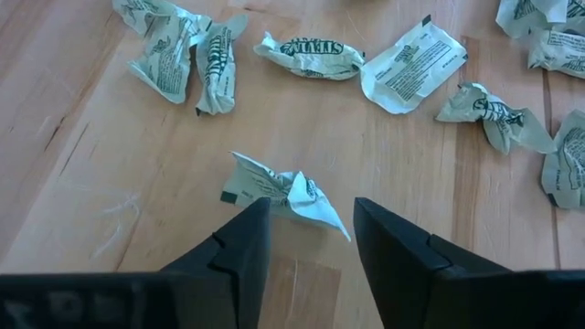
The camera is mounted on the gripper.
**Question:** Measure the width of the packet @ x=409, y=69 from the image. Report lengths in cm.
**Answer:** 3.0cm.

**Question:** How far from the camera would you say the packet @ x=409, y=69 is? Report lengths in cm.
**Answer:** 14.9cm.

